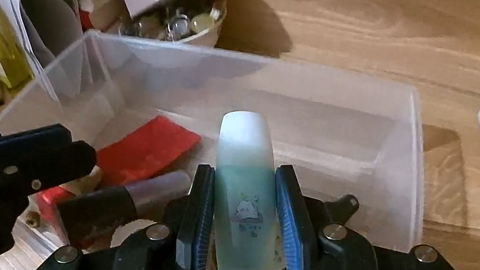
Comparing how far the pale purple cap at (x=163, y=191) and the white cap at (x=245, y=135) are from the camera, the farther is the pale purple cap.
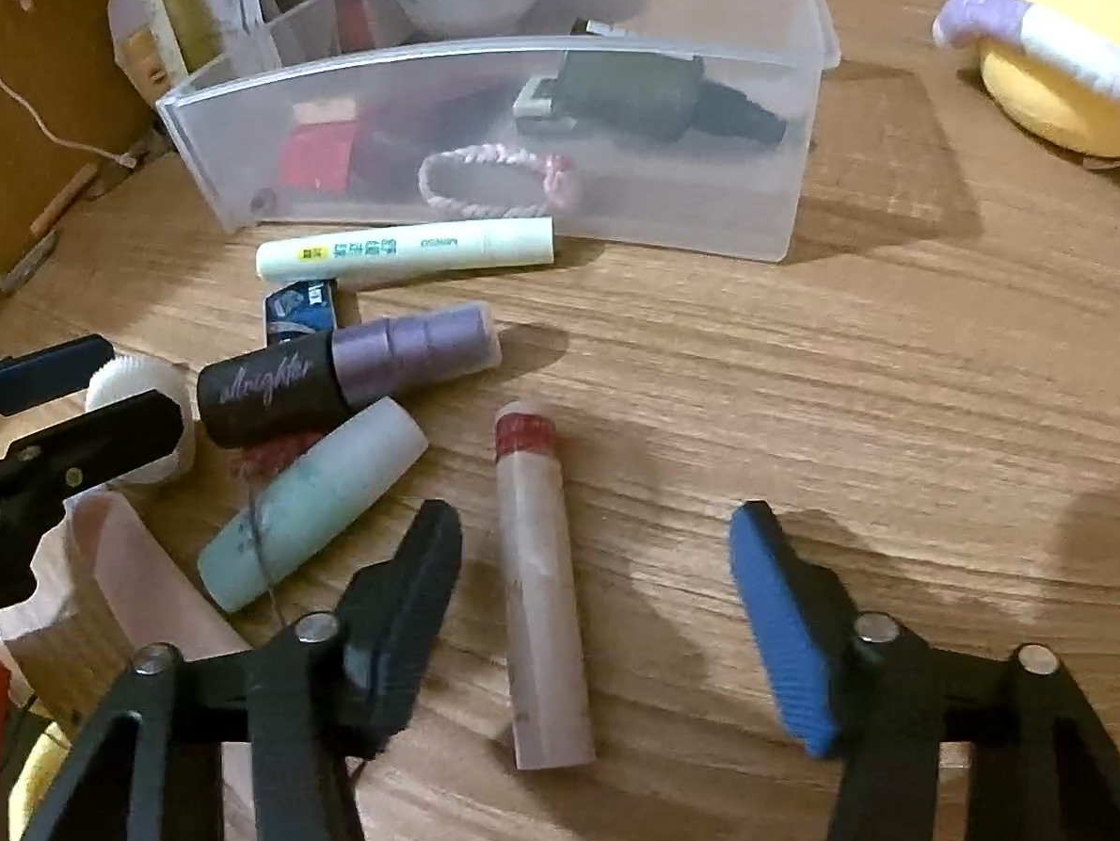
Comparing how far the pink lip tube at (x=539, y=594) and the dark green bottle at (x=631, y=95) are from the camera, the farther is the dark green bottle.
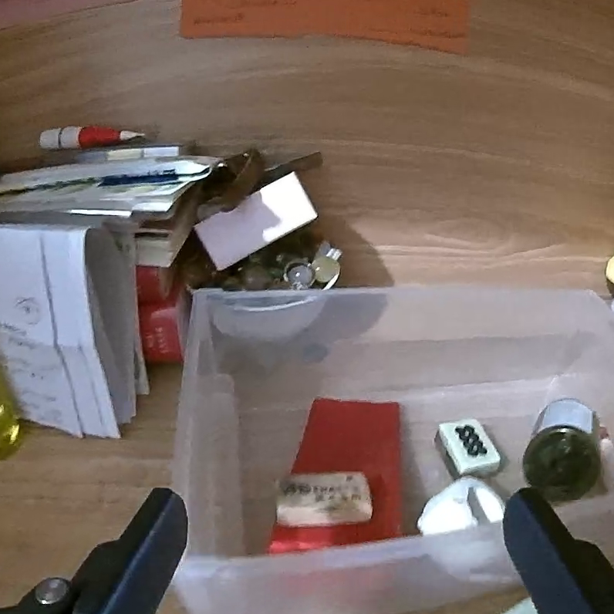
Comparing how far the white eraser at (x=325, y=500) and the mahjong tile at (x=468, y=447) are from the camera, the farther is the mahjong tile.
